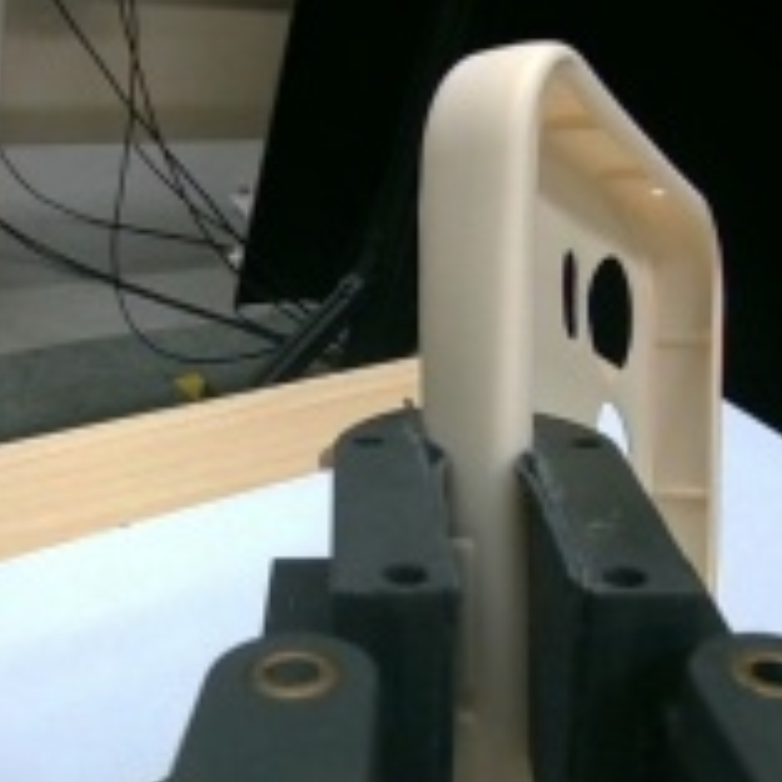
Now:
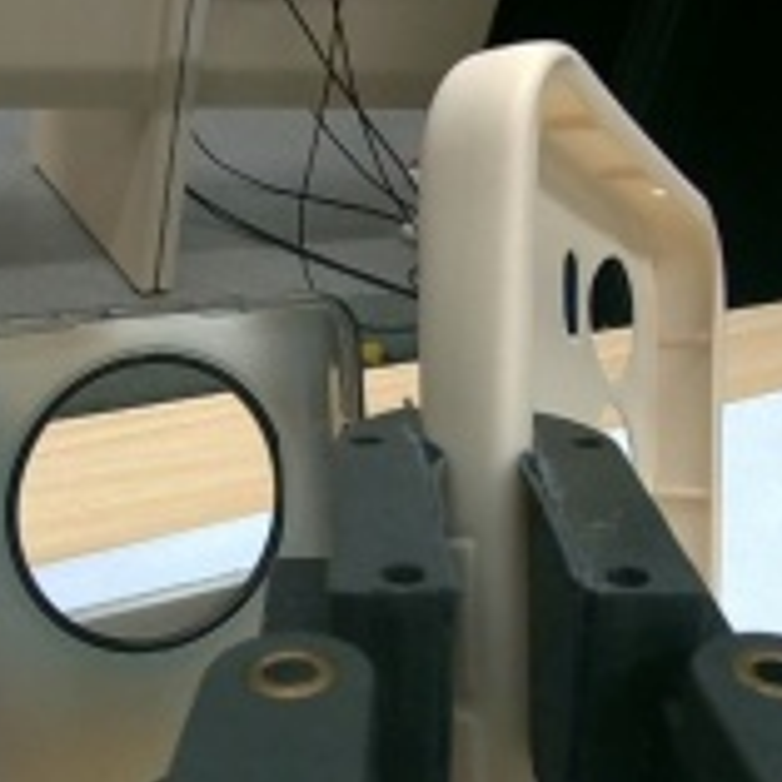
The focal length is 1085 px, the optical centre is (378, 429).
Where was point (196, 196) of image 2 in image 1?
[14, 233]
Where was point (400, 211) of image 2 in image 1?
[233, 239]
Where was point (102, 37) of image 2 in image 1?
out of view
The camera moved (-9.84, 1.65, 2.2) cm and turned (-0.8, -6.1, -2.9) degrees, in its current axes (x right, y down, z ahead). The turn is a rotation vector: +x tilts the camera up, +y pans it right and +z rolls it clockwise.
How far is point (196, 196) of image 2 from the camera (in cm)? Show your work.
Same point in image 1: (14, 233)
Lens distortion: small
Without the rotation = (14, 233) rotated by (0.8, 6.1, 2.9) degrees = (148, 208)
Shift in x = 148 - 196 = -48 px
Pixels from centre = 148 - 378 = -230 px
Depth = (focal length · move right - pixels from centre · move ahead) / shift = (1085 · (-9.84) - (-230) · 2.2) / (-48) = (-10676.4 - (-506)) / (-48) = -10170.4 / (-48) = 211.9 cm
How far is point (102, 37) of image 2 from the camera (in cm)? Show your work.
Same point in image 1: out of view, so can't triangulate
Depth ≈ 151.5 cm
